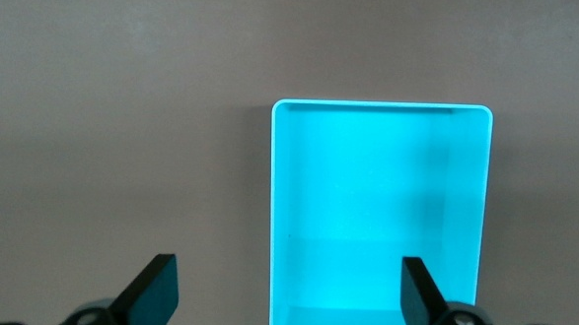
How far in the gripper's pointing direction does the turquoise bin at (x=380, y=182) lie beyond the fingertips, in millimeters? Answer: The turquoise bin at (x=380, y=182) is 356 mm ahead.
Which way must you shift to be aligned with the turquoise bin at (x=380, y=182): left or right? Answer: That's right.
